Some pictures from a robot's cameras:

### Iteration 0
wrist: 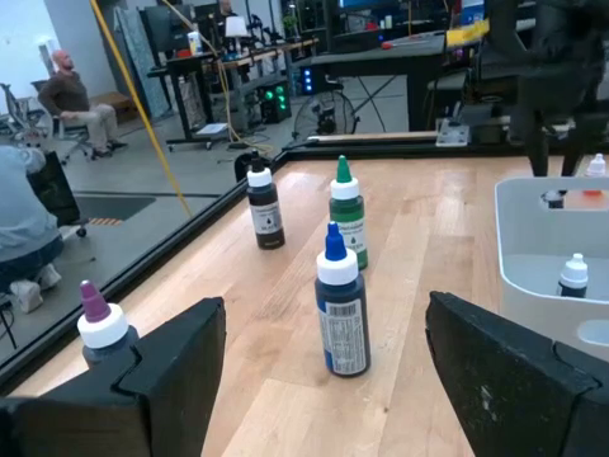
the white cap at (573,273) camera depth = 32.0 cm

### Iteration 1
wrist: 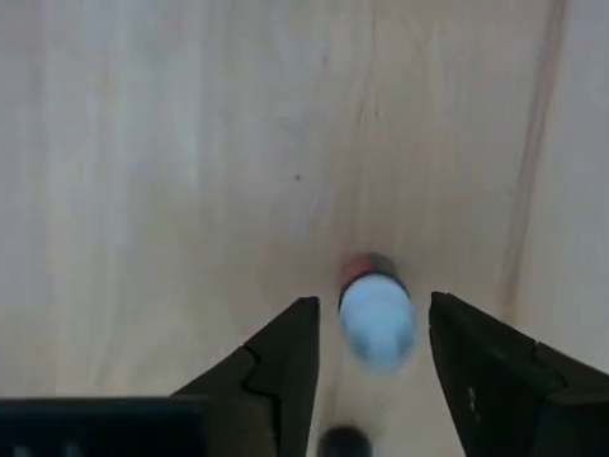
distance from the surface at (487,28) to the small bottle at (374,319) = 8.5 cm
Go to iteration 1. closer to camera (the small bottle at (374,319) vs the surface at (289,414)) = the surface at (289,414)

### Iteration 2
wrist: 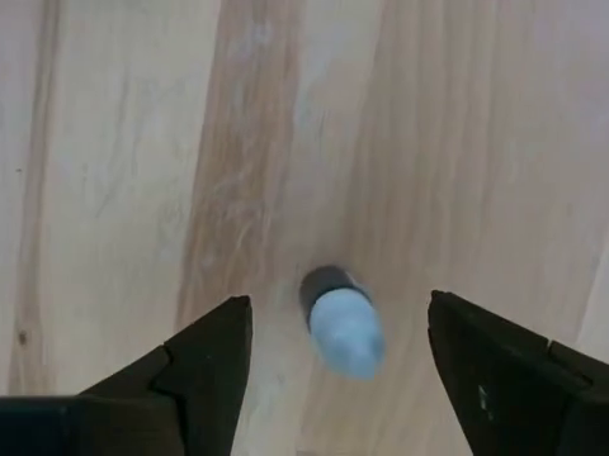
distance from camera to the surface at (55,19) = 11.4 cm
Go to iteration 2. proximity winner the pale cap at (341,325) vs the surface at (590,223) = the pale cap at (341,325)
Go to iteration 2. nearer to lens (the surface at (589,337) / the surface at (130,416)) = the surface at (130,416)
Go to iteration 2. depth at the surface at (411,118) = 13.3 cm
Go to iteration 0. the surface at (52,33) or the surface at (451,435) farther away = the surface at (52,33)
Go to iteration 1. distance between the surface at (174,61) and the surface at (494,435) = 12.0 cm
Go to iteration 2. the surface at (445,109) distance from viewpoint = 13.4 cm
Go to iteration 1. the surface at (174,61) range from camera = 11.9 cm
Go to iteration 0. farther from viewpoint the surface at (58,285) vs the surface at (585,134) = the surface at (58,285)
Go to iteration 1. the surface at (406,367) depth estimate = 12.8 cm
